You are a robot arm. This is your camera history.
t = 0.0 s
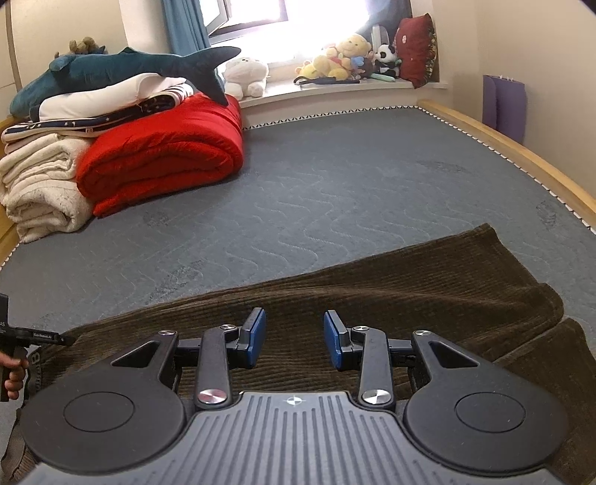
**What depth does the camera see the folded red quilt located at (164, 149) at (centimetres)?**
67.1 cm.

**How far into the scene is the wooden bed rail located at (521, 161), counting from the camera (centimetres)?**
57.3 cm.

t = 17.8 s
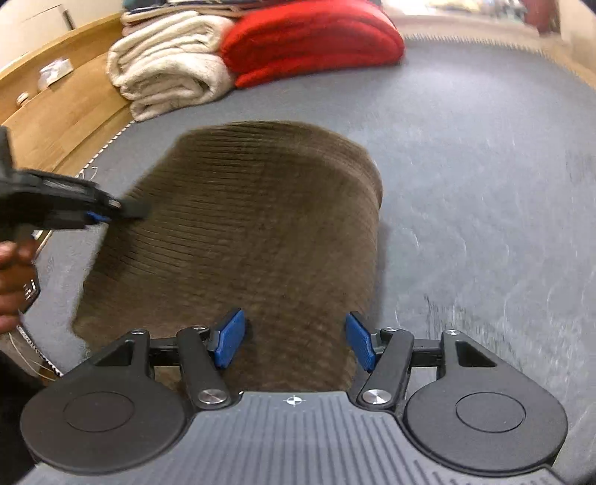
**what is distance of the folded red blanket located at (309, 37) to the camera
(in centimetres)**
63.0 cm.

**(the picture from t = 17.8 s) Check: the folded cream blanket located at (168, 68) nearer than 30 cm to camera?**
No.

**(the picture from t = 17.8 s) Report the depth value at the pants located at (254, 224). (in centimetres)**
17.2 cm.

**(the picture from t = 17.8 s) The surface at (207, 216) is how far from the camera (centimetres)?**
18.1 cm.

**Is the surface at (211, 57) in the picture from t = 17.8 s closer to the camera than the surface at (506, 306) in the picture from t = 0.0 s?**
No.

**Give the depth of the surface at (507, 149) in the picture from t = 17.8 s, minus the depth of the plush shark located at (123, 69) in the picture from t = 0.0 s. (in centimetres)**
-36.7 cm.

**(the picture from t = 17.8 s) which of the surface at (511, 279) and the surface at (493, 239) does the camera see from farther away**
The surface at (493, 239).

